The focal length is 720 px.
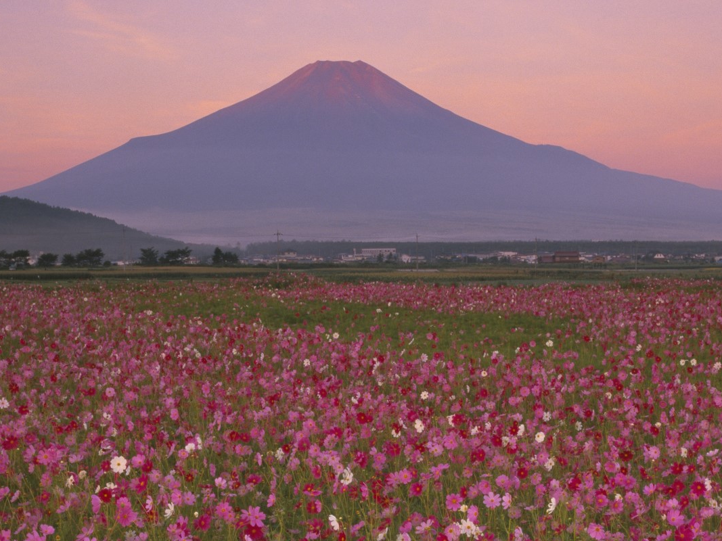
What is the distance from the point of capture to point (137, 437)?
763cm

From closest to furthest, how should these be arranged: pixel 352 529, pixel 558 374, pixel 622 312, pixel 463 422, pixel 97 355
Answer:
pixel 352 529, pixel 463 422, pixel 558 374, pixel 97 355, pixel 622 312

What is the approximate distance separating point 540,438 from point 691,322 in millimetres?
12655

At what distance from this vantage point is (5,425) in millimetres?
7565

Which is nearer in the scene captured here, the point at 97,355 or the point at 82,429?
the point at 82,429

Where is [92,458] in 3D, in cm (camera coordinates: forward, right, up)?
(699, -253, -179)

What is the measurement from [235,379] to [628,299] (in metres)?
15.4

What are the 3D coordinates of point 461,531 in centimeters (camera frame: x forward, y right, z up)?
(440, 62, -160)

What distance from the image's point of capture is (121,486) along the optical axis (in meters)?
5.65

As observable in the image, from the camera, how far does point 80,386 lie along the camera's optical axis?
9761 mm

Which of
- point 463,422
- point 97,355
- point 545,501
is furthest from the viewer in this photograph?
point 97,355

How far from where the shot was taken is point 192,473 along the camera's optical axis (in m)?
6.21

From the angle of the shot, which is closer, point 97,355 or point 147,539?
point 147,539

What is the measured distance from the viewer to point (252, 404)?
8.64m

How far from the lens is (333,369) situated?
11982 mm

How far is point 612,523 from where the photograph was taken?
17.6 ft

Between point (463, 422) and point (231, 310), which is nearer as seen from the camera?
point (463, 422)

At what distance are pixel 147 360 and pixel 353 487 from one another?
6735 mm

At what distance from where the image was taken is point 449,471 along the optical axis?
6821 mm

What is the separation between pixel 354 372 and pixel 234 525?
627 cm

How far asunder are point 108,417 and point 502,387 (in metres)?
5.02

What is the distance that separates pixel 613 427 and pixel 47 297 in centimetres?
2167

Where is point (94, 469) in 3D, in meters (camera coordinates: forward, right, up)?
(6.72, -2.42, -1.82)
